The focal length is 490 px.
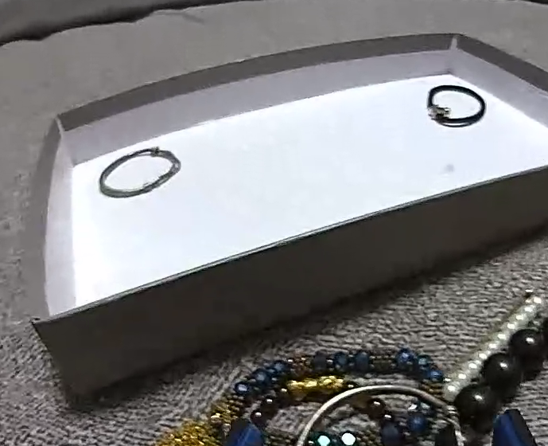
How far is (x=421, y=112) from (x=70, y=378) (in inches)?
9.96

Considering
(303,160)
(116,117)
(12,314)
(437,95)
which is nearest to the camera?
(12,314)

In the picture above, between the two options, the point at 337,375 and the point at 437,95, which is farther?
the point at 437,95

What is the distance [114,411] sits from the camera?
0.485 ft

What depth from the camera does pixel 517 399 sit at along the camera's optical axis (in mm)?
131

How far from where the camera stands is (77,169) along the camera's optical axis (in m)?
0.286

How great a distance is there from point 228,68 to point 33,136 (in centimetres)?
15.7

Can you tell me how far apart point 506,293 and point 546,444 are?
0.215ft

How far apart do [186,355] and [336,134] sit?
17.1 cm

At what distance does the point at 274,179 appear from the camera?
25.0cm

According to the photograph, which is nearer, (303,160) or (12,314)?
(12,314)

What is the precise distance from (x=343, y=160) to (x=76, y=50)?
0.422 metres

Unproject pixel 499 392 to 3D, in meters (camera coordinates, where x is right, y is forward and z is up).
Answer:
(0.067, 0.130, -0.050)

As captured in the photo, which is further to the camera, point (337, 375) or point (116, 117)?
point (116, 117)

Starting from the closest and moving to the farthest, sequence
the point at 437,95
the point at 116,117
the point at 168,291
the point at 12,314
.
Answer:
1. the point at 168,291
2. the point at 12,314
3. the point at 116,117
4. the point at 437,95

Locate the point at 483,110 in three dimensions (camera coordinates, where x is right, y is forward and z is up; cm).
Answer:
(13.3, 29.5, 7.8)

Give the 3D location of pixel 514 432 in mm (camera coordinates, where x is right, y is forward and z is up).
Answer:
(52, 91, -46)

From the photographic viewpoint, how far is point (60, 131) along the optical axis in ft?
0.922

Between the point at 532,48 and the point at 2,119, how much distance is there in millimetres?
526

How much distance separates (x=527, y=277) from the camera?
6.78 inches

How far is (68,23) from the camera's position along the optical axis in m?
0.625

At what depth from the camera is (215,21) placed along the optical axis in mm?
563

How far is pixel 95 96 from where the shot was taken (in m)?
0.387
